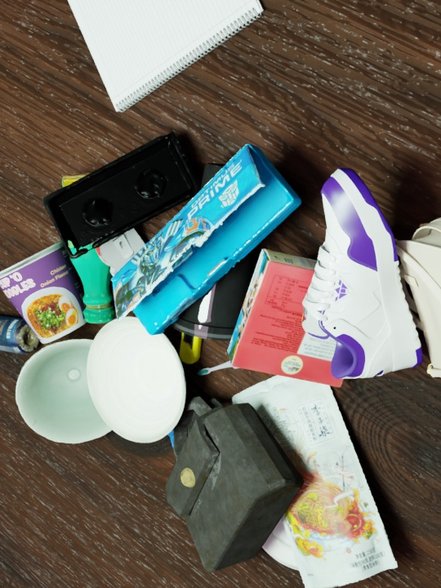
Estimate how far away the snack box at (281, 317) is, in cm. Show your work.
Endpoints: (281, 252), (281, 375)
Real size ≈ 14.6 cm
Size in the image = 375 - 252 = 123 px
Focal length ≈ 750 px
Depth = focal length · real size / size in the image = 750 · 14.6 / 123 = 89.0 cm
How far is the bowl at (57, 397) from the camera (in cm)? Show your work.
Endpoints: (66, 340), (66, 443)
Real size ≈ 15.6 cm
Size in the image = 443 - 340 = 103 px
Depth = focal length · real size / size in the image = 750 · 15.6 / 103 = 113.6 cm
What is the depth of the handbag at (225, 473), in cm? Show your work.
Endpoints: (229, 404), (229, 566)
Real size ≈ 21.4 cm
Size in the image = 566 - 404 = 162 px
Depth = focal length · real size / size in the image = 750 · 21.4 / 162 = 99.1 cm
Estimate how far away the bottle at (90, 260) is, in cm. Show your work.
Endpoints: (67, 175), (104, 323)
Real size ≈ 21.4 cm
Size in the image = √((104 - 67)² + (323 - 175)²) = 153 px
Depth = focal length · real size / size in the image = 750 · 21.4 / 153 = 104.9 cm
